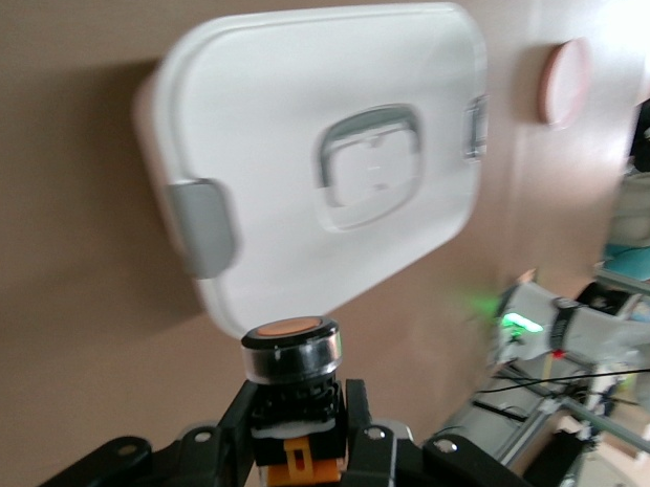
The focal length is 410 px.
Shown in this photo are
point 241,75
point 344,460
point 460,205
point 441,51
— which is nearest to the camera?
point 344,460

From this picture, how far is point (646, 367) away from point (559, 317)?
0.18 metres

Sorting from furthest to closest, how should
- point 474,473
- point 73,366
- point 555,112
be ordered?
point 555,112 → point 73,366 → point 474,473

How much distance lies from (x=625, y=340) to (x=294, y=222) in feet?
2.90

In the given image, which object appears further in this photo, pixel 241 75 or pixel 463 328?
pixel 463 328

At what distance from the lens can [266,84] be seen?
0.882 feet

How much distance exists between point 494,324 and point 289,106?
0.88 m

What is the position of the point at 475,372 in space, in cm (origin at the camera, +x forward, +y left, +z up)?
(99.7, -37.4, -32.0)

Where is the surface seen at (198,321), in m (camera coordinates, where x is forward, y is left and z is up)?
(0.455, 0.142, -0.087)

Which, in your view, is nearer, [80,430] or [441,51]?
[441,51]

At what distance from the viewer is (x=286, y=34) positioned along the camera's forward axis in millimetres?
266

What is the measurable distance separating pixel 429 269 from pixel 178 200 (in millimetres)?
545

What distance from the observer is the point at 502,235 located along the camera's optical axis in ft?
2.86

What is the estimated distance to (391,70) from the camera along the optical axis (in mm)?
327

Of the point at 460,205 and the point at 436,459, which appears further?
the point at 460,205

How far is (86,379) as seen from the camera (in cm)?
39.2

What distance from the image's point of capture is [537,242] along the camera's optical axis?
3.344 ft

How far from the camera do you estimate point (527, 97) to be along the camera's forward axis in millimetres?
778

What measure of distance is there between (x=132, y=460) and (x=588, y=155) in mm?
1277

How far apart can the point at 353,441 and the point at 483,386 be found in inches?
42.69

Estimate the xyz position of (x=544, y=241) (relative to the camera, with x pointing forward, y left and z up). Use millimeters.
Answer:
(1053, -576, 5)

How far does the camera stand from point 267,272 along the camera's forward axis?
312 mm

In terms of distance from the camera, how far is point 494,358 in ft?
3.43
